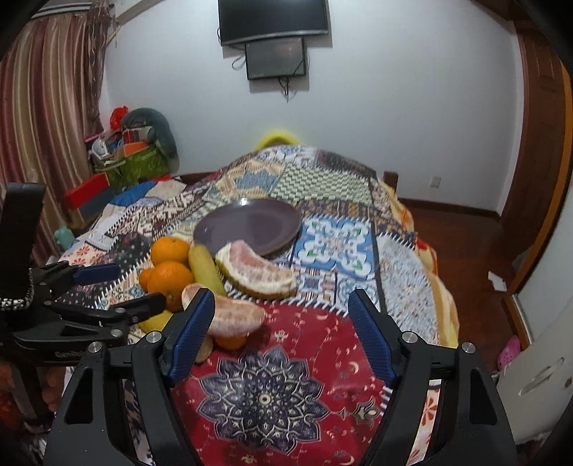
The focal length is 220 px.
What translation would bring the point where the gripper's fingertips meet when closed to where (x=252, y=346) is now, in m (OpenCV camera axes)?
(-0.030, 0.076, 0.081)

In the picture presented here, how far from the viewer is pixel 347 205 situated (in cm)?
49.1

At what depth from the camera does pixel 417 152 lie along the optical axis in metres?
1.32

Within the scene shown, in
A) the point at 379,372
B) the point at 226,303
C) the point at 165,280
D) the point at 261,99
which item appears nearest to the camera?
the point at 379,372

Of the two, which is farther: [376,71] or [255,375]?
[376,71]

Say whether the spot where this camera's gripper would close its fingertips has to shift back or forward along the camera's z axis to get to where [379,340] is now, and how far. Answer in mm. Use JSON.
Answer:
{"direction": "back", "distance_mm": 54}

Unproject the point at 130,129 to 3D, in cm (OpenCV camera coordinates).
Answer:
(-120.9, -87.4, 133.0)

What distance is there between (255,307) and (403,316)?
0.19m

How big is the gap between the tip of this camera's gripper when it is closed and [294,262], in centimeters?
19.2

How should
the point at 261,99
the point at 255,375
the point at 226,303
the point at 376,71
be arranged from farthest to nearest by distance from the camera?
the point at 261,99, the point at 376,71, the point at 226,303, the point at 255,375

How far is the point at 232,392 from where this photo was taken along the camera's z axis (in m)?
0.16

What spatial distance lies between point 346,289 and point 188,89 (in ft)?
5.81

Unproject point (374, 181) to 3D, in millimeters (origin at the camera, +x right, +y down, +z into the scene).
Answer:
(305, -183, 653)

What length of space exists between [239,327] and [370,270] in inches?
8.81

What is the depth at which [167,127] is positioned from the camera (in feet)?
4.77

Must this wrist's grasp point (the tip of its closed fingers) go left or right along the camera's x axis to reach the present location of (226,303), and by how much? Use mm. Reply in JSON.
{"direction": "left", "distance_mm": 54}

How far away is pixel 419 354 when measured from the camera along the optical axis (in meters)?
0.06

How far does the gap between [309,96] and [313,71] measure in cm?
18.7

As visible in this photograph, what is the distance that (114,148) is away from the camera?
1.33 m

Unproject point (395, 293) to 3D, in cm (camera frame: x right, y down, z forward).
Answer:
(16.2, 7.7, 27.5)

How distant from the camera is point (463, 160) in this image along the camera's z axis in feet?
4.02

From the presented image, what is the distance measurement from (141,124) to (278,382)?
75.57 inches

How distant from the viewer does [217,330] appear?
0.599 ft

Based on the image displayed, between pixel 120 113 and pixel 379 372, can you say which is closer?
pixel 379 372

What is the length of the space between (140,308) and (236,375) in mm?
109

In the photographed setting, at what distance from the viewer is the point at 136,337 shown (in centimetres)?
20.2

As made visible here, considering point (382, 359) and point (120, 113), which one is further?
point (120, 113)
